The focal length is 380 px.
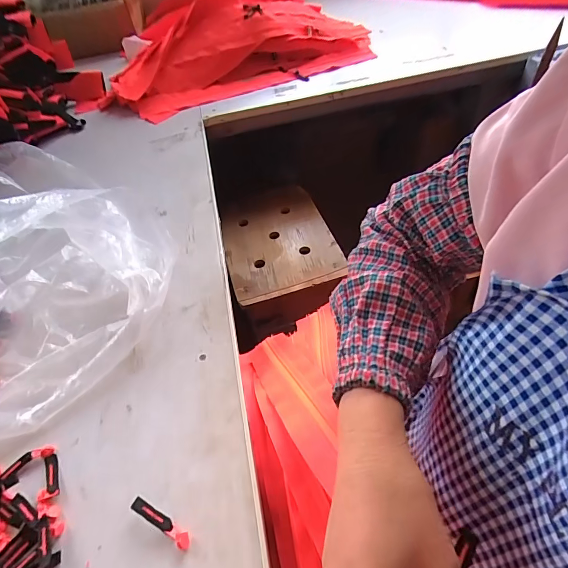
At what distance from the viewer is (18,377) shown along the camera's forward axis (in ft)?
1.58

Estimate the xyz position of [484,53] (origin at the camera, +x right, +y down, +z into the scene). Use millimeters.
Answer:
(837, -961, 1579)

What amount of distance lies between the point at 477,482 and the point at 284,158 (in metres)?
1.00

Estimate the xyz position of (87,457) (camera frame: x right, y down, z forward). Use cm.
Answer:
(-21.5, 19.0, 41.5)

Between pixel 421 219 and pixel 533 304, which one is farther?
pixel 421 219

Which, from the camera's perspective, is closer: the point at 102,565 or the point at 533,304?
the point at 533,304

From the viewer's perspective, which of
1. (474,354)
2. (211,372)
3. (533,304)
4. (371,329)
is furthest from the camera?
(211,372)

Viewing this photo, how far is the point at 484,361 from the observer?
24.1 cm

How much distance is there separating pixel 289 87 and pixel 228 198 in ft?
1.24

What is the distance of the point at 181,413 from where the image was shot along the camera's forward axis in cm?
43.4

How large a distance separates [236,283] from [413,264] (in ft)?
1.73

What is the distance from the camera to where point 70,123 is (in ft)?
3.07

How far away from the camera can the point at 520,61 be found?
1.10 metres

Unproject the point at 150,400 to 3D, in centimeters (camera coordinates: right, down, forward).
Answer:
(-15.9, 13.9, 45.0)

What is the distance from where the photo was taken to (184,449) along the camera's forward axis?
404mm

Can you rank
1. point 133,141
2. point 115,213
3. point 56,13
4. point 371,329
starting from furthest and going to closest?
point 56,13 > point 133,141 > point 115,213 > point 371,329

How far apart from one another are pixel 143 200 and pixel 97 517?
1.582 feet

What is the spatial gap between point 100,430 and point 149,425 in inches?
2.28

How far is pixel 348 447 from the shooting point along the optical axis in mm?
241

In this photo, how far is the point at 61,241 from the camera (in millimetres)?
632

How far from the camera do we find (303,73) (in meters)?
1.01

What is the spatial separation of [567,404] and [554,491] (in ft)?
0.16

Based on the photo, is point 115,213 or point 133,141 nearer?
point 115,213
